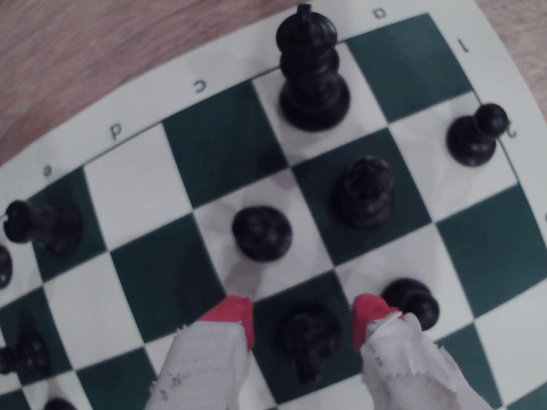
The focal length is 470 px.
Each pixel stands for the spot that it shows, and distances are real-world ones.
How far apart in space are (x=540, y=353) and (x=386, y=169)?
0.310 feet

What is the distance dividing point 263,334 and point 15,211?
9.8cm

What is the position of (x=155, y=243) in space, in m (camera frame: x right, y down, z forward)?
(-0.043, 0.014, 0.164)

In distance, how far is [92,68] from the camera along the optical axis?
0.594 feet

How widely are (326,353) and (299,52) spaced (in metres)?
0.09

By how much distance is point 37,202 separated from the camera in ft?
0.57

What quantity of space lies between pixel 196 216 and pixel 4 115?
0.390ft

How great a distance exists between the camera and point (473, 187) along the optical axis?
5.99 inches

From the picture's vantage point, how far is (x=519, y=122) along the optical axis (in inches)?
6.00

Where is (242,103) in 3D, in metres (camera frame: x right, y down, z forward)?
(-0.012, -0.037, 0.167)

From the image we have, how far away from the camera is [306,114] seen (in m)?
0.15

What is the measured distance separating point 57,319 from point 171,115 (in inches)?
3.71

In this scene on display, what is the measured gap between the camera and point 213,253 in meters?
0.16

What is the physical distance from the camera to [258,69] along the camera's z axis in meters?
0.17

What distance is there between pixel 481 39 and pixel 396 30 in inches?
1.38

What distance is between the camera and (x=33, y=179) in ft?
0.58

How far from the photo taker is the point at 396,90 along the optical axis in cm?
16.1

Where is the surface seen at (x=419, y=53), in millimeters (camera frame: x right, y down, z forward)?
(54, -58, 162)
